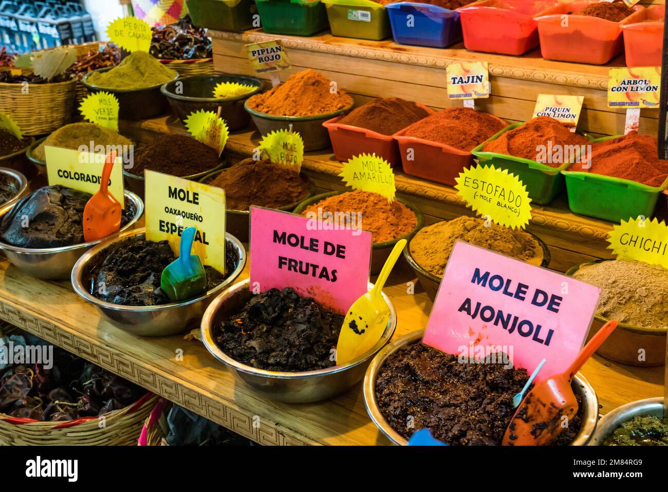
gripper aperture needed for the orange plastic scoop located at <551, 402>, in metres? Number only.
0.073

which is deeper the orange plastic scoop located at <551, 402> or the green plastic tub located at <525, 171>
green plastic tub

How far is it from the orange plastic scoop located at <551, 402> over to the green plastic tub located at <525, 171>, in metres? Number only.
0.643

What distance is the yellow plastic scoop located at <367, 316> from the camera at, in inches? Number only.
62.8

